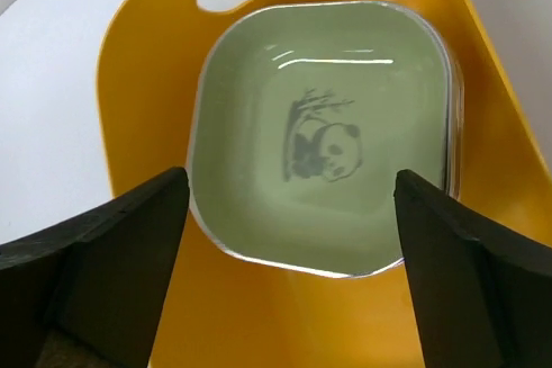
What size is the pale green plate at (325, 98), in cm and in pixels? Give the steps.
Physical span ≈ 14.5 cm
Opposite edges: (317, 273), (331, 3)
Apparent span = sqrt((331 - 317)^2 + (273 - 3)^2) = 270 px
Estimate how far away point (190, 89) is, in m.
0.309
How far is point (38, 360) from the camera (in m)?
0.070
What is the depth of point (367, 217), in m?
0.249
